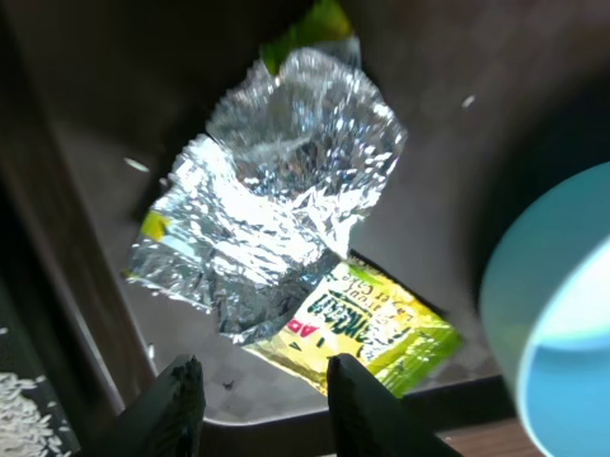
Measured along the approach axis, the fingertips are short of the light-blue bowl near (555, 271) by 30 millimeters.
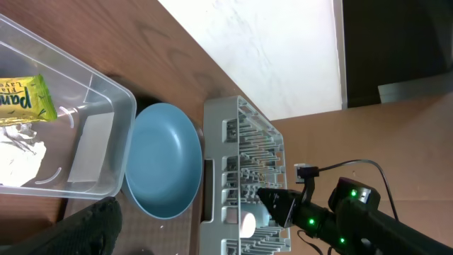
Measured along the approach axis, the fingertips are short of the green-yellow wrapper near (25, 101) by 145 millimeters.
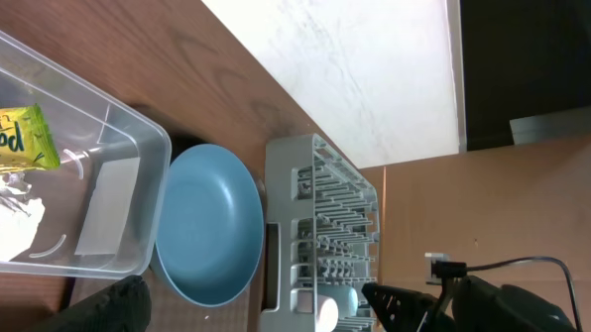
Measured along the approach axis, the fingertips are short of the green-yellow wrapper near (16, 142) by 145 millimeters.
